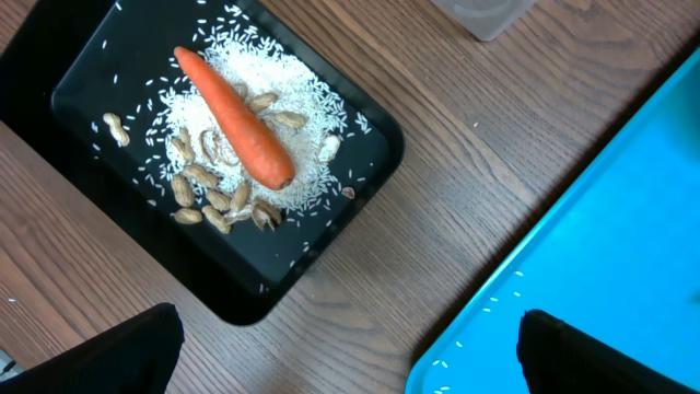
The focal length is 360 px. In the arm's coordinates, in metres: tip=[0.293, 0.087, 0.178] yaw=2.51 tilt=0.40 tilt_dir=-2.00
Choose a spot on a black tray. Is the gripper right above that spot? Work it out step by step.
Black tray: at (59, 92)
Where the gripper would land: (370, 227)
Error right in the image ≈ -0.255 m
Error up in the image ≈ 0.107 m
Image right, in the arm's axes = (cos(yaw), sin(yaw)) = (cos(2.51), sin(2.51)) = (-0.807, 0.590)
Image up, in the arm's axes = (-sin(yaw), cos(yaw)) = (-0.590, -0.807)
Move = error right * image right + error up * image up = -0.255 * (-0.807, 0.590) + 0.107 * (-0.590, -0.807) = (0.143, -0.237) m
Target = tip + move = (0.293, 0.087) + (0.143, -0.237) = (0.436, -0.150) m
Length of the move = sqrt(0.143^2 + (-0.237)^2) = 0.277 m
Lined up (within 0.02 m)? 0.277 >= 0.02, so no
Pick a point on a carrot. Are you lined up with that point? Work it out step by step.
Carrot: at (266, 160)
Where the gripper would land: (370, 227)
Error right in the image ≈ -0.068 m
Error up in the image ≈ 0.049 m
Image right, in the arm's axes = (cos(yaw), sin(yaw)) = (cos(2.51), sin(2.51)) = (-0.807, 0.590)
Image up, in the arm's axes = (-sin(yaw), cos(yaw)) = (-0.590, -0.807)
Move = error right * image right + error up * image up = -0.068 * (-0.807, 0.590) + 0.049 * (-0.590, -0.807) = (0.026, -0.080) m
Target = tip + move = (0.293, 0.087) + (0.026, -0.080) = (0.319, 0.007) m
Length of the move = sqrt(0.026^2 + (-0.080)^2) = 0.084 m
Lined up (within 0.02 m)? 0.084 >= 0.02, so no
